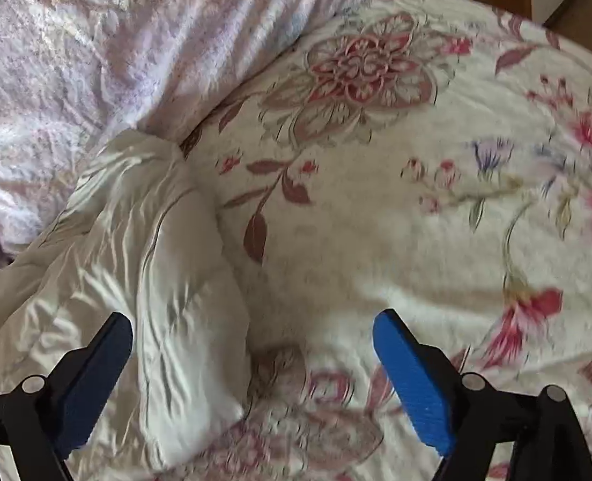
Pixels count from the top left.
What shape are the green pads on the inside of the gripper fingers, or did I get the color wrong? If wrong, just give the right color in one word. Blue
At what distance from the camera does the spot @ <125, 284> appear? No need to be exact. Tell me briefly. The spot @ <125, 284> appears at a camera distance of 6 in.
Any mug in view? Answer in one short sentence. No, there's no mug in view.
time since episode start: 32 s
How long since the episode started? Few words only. 32 seconds
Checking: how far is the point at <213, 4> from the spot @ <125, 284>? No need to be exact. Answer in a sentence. The 3D distance between the point at <213, 4> and the spot @ <125, 284> comes to 10 in.
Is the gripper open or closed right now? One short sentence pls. The gripper is open.
